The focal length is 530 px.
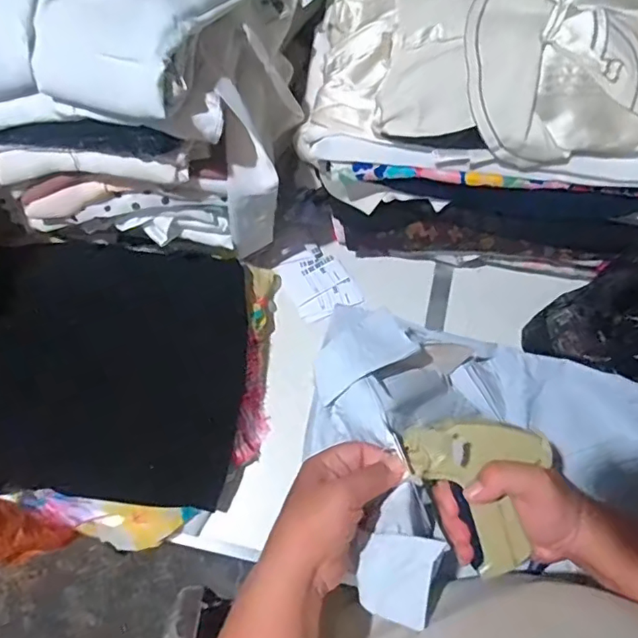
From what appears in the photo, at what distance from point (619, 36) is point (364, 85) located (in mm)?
219

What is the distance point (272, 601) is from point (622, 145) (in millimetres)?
445

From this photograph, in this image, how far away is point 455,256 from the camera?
601mm

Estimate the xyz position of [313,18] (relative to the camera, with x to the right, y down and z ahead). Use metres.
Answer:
(-0.006, -0.346, 0.610)

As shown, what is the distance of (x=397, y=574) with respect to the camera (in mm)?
404

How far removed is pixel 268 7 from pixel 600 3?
0.30 m

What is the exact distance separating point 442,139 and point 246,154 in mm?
174

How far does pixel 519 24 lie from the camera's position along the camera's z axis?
1.541 feet

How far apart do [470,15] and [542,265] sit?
0.27 meters

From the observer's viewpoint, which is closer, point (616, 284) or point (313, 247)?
point (616, 284)

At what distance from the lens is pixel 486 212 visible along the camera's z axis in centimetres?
53.6

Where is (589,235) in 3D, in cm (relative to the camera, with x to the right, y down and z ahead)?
(27.9, -8.6, 54.8)

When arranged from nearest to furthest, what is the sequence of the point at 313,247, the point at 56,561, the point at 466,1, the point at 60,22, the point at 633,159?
the point at 60,22 < the point at 633,159 < the point at 466,1 < the point at 313,247 < the point at 56,561

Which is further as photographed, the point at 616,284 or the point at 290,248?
the point at 290,248

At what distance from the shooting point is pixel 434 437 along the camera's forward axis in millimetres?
396

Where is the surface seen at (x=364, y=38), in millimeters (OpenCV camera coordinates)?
(46, -287, 542)

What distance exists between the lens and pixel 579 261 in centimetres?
58.1

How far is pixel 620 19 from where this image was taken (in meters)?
0.45

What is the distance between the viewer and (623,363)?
1.771 ft

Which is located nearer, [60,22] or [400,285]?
[60,22]

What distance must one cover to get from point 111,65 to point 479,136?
0.30 metres

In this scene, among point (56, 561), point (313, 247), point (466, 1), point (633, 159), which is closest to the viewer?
point (633, 159)

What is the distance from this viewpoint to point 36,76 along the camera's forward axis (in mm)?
370
